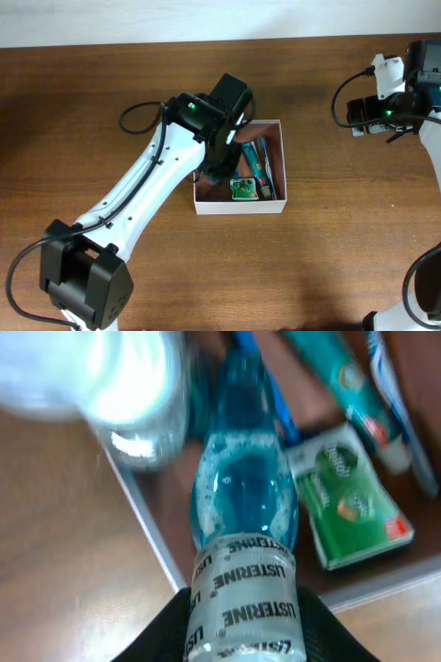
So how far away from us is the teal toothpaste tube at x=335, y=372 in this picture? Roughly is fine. ~204 millimetres.
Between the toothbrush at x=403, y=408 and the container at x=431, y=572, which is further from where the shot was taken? The toothbrush.
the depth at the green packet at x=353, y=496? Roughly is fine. ~185 millimetres.
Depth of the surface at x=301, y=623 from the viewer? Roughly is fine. ~73 millimetres.
